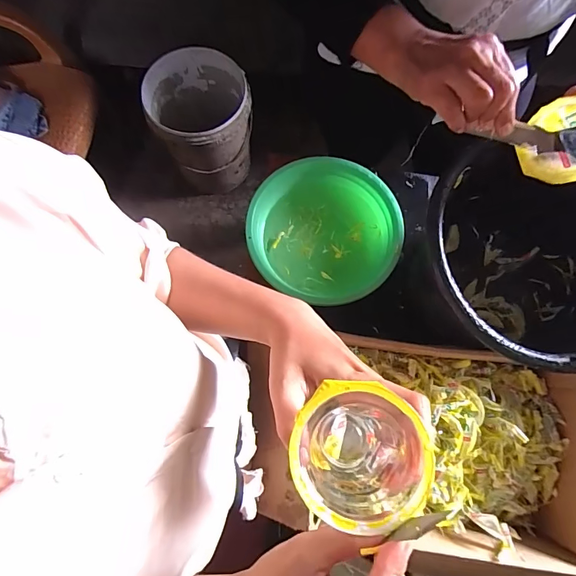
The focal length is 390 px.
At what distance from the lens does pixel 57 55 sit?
1147 mm

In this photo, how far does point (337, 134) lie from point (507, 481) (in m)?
1.212

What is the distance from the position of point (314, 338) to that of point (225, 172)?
3.810 ft

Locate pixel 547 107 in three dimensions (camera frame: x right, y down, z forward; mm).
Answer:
(240, -168, 359)

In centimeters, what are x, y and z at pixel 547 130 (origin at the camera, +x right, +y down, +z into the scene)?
(25.1, -15.2, 37.4)

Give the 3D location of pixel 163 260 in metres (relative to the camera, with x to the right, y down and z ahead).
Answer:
(-0.112, -0.025, 0.347)

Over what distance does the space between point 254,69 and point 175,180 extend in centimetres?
45.2

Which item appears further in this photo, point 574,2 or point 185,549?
point 574,2

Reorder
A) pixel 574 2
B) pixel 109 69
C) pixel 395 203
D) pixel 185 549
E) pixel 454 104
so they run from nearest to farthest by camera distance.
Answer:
1. pixel 185 549
2. pixel 454 104
3. pixel 574 2
4. pixel 395 203
5. pixel 109 69

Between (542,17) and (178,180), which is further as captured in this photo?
(178,180)

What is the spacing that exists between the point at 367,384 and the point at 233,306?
0.455ft

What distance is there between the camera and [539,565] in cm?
44.3

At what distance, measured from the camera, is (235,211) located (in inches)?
54.46

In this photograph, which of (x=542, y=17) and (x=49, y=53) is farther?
(x=49, y=53)

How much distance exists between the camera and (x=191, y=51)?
1.132 metres

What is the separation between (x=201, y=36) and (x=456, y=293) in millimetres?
1165

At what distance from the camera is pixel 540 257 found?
55.2 cm

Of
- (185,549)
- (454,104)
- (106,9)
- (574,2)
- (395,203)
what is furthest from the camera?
(106,9)

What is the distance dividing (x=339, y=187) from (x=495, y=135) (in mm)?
280

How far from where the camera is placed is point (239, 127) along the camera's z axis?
114.2 cm

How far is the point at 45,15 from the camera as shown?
1122 mm

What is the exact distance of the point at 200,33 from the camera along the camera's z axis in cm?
116.4

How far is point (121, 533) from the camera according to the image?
0.222m
